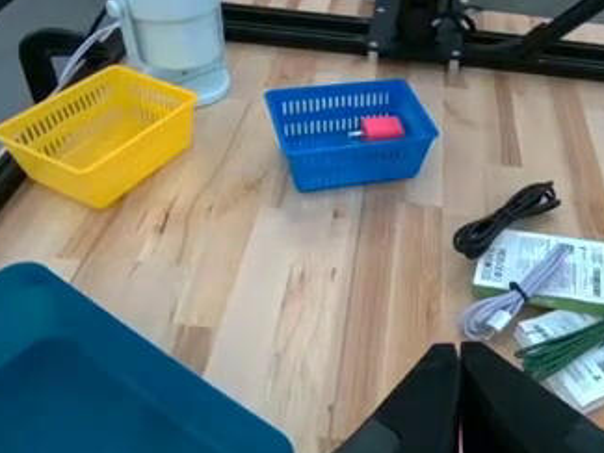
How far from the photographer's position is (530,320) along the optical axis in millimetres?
455

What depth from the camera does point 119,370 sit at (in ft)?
1.469

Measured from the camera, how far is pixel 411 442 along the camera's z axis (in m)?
0.065

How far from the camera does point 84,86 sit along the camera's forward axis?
0.656m

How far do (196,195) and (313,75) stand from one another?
10.32 inches

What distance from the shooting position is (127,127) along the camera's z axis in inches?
26.98

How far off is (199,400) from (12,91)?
85.69 inches

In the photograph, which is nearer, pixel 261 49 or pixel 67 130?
pixel 67 130

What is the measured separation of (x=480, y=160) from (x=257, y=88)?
285 millimetres

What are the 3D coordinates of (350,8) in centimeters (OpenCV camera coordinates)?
(7.4, -32.1, 90.8)

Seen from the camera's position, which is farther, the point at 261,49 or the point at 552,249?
the point at 261,49

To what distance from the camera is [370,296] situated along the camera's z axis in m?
0.504

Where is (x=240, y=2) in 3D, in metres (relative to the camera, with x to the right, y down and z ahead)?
(-0.083, -0.323, 0.919)

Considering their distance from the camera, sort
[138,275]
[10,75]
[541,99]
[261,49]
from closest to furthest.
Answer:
[138,275] → [541,99] → [261,49] → [10,75]

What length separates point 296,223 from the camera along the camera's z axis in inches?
22.59

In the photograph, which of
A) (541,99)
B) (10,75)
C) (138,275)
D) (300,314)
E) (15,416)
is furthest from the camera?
(10,75)

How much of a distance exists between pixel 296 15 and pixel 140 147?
1.241 ft

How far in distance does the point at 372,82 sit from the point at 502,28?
344mm

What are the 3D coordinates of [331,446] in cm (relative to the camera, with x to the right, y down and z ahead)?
(2.0, 15.1, 40.6)

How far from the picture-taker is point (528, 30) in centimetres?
87.4

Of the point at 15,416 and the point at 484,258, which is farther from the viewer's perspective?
the point at 484,258

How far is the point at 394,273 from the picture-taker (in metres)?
0.523

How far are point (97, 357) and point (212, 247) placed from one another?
0.138 m
